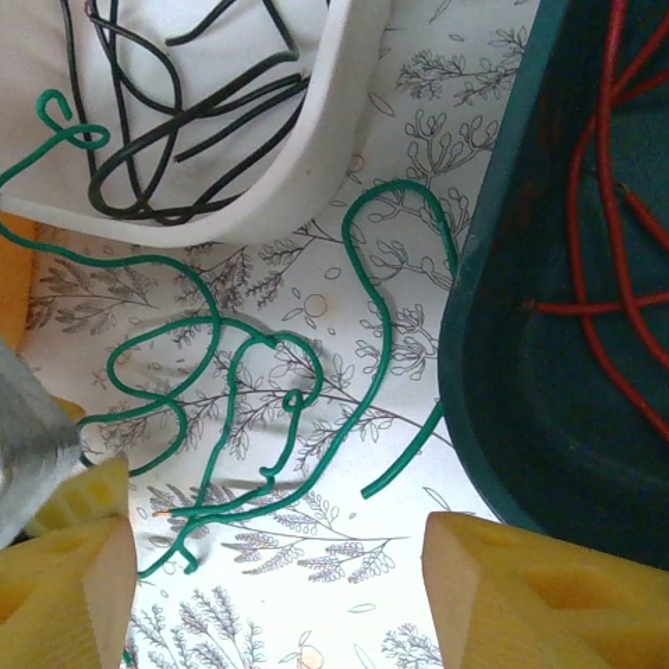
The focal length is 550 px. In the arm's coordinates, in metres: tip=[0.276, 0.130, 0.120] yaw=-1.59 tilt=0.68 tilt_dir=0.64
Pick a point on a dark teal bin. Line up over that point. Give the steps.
Dark teal bin: at (520, 390)
Where the gripper would land: (413, 457)
Error right in the picture ≈ 0.035 m
Error up in the picture ≈ 0.023 m
Picture right, in the arm's axes = (cos(yaw), sin(yaw)) = (cos(-1.59), sin(-1.59)) = (-0.019, -1.000)
Picture up, in the arm's axes = (-sin(yaw), cos(yaw)) = (1.000, -0.019)
Move = error right × picture right + error up × picture up = 0.035 × (-0.019, -1.000) + 0.023 × (1.000, -0.019) = (0.022, -0.035) m
New position = tip + move = (0.276, 0.130) + (0.022, -0.035) = (0.298, 0.095) m
Distance to move = √(0.022² + (-0.035)²) = 0.041 m
Lined up before moving (within 0.02 m)? 0.041 ≥ 0.02, so no
